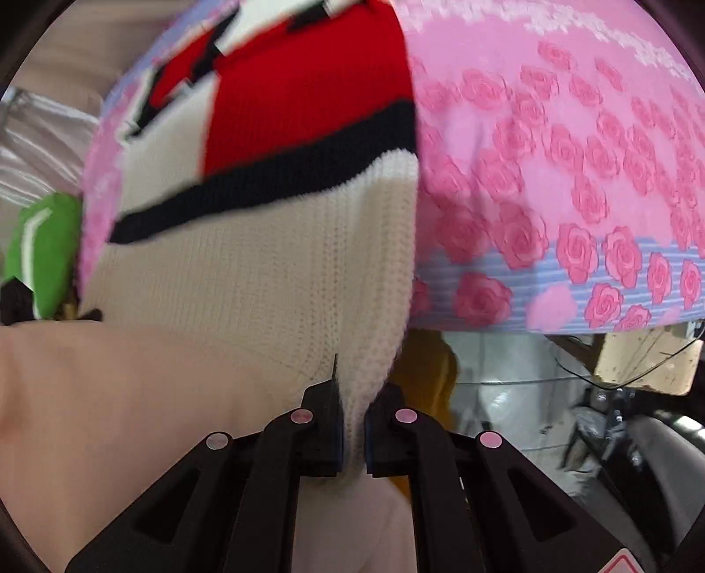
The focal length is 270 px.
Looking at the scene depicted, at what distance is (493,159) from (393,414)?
15.7 centimetres

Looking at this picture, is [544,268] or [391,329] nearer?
[391,329]

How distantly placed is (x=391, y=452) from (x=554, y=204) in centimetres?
16.5

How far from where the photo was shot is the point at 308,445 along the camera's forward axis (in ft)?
0.218

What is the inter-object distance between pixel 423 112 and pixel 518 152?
70 mm

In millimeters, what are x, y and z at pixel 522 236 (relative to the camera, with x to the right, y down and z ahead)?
(100, -36, 137)

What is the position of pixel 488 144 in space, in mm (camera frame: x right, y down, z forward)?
(86, -98, 139)

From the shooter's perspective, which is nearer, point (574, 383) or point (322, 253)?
point (322, 253)

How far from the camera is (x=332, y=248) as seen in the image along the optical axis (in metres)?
0.128

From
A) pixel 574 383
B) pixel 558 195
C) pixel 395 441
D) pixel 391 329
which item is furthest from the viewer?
pixel 574 383

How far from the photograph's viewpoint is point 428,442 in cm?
6.3

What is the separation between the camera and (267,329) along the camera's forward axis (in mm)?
135

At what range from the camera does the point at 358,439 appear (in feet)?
0.275

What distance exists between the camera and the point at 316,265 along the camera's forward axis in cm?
13.0

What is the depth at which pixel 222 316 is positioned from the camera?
0.480 feet

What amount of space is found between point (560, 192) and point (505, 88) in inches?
3.45

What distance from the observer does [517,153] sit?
0.437 feet

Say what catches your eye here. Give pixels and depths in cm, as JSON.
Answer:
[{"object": "pink cloth", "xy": [551, 176], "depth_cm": 12.8}]
